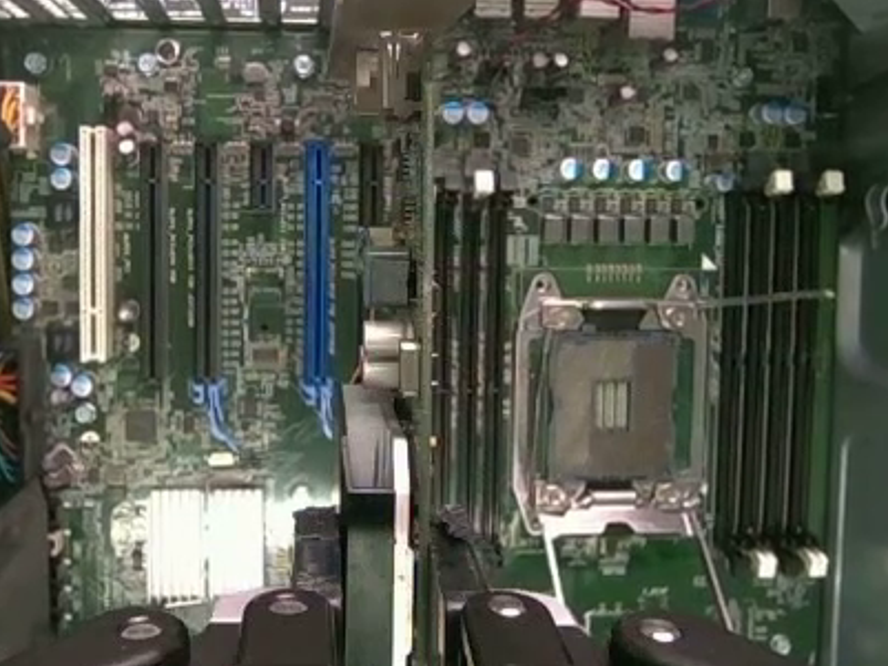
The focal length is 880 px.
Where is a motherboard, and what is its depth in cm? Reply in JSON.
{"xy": [568, 246], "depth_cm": 33.7}
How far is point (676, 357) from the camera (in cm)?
34.1
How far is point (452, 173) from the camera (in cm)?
31.9
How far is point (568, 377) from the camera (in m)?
0.338
